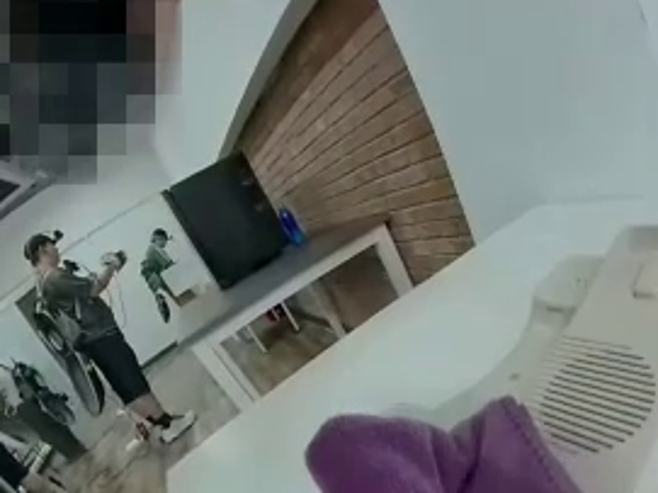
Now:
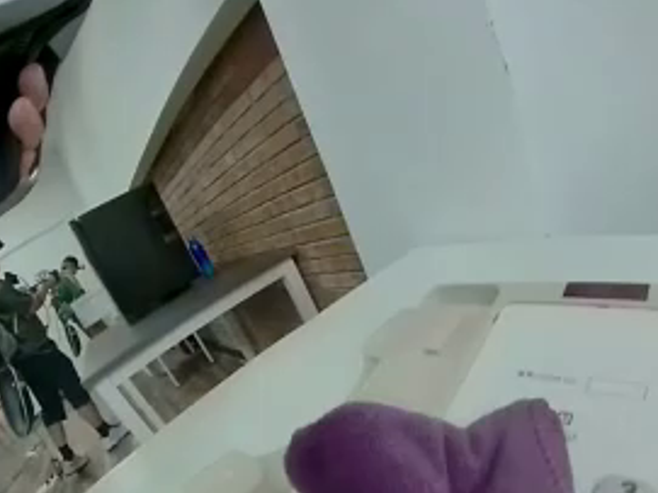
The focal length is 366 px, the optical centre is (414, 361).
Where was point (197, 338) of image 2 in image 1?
[284, 307]
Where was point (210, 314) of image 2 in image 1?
[298, 283]
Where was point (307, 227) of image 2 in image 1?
[402, 191]
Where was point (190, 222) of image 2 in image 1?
[280, 190]
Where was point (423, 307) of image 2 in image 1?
[613, 249]
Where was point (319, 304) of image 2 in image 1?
[414, 272]
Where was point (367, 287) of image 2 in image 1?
[489, 245]
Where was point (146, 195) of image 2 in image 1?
[236, 164]
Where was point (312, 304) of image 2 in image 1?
[404, 273]
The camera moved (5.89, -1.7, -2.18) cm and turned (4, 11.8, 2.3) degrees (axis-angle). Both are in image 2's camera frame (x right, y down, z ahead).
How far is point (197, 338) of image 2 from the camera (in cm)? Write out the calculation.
Match in image 1: (284, 307)
Lens distortion: too large to triangulate
Depth ≈ 292.8 cm
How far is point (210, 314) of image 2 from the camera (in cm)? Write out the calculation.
Match in image 1: (298, 283)
Lens distortion: too large to triangulate
Depth ≈ 108.9 cm
